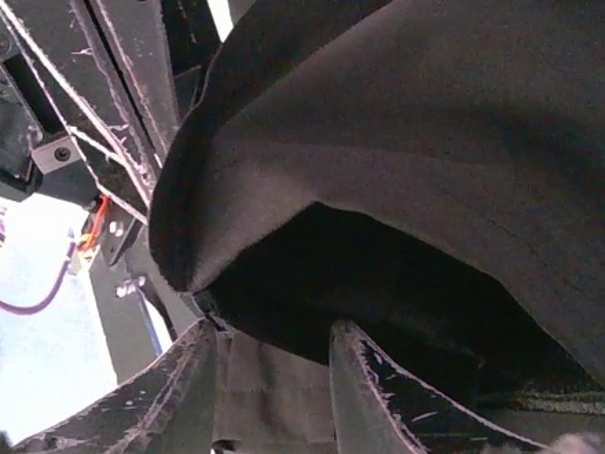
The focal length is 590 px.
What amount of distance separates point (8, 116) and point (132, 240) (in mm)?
133

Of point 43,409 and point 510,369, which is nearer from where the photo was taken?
point 510,369

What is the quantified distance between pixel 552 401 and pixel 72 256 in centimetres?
49.9

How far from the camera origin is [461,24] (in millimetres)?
167

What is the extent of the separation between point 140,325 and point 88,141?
277 millimetres

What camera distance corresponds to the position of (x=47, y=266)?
639 millimetres

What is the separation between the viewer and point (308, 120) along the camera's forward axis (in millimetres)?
140

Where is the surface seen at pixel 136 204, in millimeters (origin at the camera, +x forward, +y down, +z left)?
(189, -7, 53)

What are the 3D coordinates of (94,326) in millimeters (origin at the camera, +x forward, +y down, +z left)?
(502, 87, 181)

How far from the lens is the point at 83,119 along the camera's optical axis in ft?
0.592

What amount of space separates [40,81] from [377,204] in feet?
0.412

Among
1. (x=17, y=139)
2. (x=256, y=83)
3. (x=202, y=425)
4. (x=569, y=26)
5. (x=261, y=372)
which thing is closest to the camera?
(x=202, y=425)

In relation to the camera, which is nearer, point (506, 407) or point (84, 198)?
point (506, 407)

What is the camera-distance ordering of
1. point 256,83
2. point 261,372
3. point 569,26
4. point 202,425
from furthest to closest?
1. point 261,372
2. point 569,26
3. point 256,83
4. point 202,425

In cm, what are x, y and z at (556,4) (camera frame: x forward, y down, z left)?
(18.7, -6.7, -7.7)

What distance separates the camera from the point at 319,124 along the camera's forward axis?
0.459 ft

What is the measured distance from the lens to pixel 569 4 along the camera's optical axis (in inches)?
7.45

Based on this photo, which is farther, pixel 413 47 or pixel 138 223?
pixel 138 223

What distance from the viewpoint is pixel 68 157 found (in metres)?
0.216

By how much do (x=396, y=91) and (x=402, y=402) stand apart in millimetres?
86

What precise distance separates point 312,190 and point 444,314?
108 millimetres

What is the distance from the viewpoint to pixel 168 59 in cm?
16.4

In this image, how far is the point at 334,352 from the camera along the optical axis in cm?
13.4
